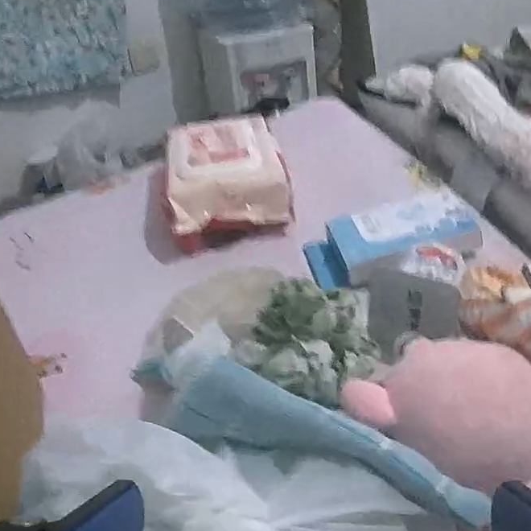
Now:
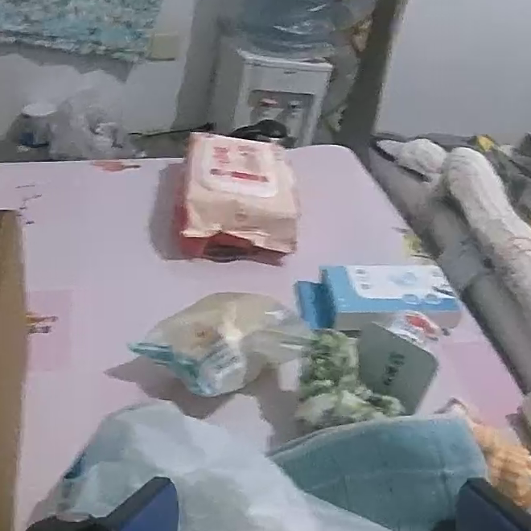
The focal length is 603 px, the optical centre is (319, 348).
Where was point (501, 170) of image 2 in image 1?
[491, 72]
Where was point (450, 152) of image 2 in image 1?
[435, 70]
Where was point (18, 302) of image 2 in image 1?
[12, 350]
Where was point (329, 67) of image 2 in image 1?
[310, 28]
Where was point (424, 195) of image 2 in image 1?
[420, 121]
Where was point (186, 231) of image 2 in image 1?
[177, 229]
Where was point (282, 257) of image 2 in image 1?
[285, 226]
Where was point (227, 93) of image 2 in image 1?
[220, 83]
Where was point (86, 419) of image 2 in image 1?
hidden
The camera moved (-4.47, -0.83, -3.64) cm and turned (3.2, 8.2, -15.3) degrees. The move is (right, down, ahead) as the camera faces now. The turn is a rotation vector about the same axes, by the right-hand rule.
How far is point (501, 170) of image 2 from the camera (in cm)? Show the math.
In image 1: (491, 72)
Lens distortion: too large to triangulate
Depth by eye ≈ 66.3 cm
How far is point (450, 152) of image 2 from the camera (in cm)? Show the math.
In image 1: (435, 70)
Lens distortion: too large to triangulate
Depth by eye ≈ 70.2 cm
